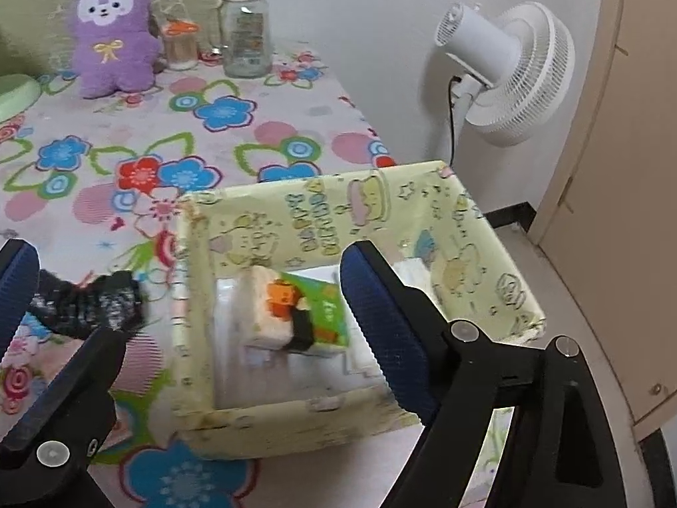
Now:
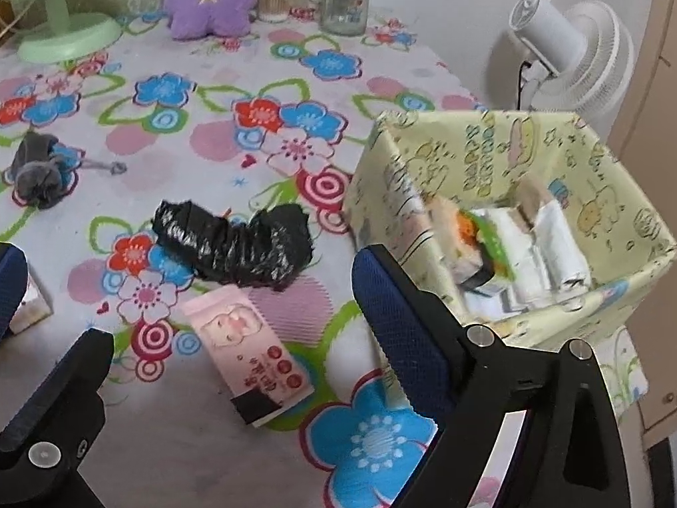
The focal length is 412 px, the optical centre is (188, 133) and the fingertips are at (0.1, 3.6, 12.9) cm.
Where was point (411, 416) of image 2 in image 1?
[221, 467]
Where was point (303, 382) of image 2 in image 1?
[123, 426]
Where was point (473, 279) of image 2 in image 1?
[288, 347]
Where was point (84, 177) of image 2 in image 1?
out of view
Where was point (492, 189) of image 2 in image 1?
[341, 248]
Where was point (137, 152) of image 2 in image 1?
[28, 218]
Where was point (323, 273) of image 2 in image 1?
[159, 332]
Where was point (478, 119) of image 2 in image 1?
[301, 187]
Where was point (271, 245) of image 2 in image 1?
[101, 309]
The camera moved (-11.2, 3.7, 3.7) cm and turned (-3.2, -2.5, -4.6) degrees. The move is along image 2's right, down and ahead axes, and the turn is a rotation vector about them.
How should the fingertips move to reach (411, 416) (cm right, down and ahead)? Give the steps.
In image 1: (221, 467)
Lens distortion: too large to triangulate
Depth by eye ≈ 16.5 cm
Right of the camera ≈ 12.6 cm
Down from the camera ≈ 16.0 cm
Offset = (right, down, depth) − fingertips = (12.6, 16.0, 16.5) − (0.1, 3.6, 12.9) = (12.5, 12.4, 3.6) cm
Between the fingers? no
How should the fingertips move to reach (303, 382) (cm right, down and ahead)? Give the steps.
In image 1: (123, 426)
Lens distortion: too large to triangulate
Depth by eye ≈ 19.2 cm
Right of the camera ≈ 6.4 cm
Down from the camera ≈ 13.9 cm
Offset = (right, down, depth) − fingertips = (6.4, 13.9, 19.2) − (0.1, 3.6, 12.9) = (6.3, 10.3, 6.3) cm
Between the fingers? no
